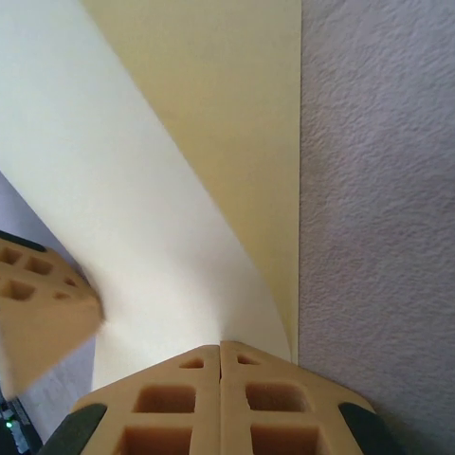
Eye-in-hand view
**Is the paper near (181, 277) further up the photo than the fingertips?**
Yes

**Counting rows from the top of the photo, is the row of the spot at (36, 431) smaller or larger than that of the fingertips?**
Larger

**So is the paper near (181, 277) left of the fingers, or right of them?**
Left

